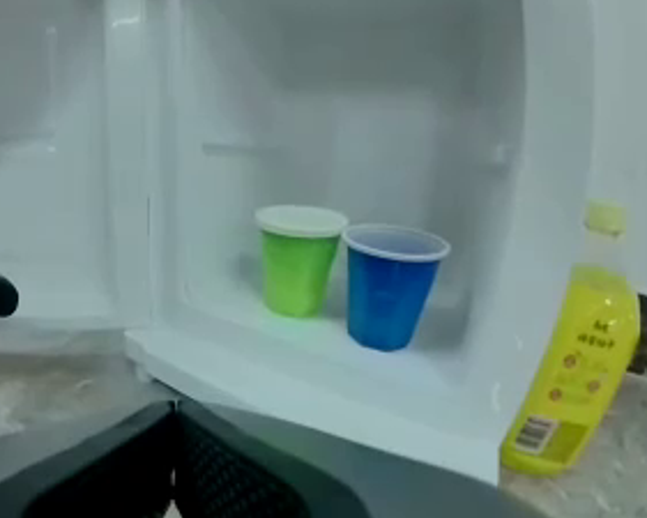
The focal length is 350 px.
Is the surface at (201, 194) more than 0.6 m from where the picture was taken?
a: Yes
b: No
b
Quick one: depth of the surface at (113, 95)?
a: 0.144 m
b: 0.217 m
b
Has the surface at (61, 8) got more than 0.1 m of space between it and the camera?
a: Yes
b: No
a
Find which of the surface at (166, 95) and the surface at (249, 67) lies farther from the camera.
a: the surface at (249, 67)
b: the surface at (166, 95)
a
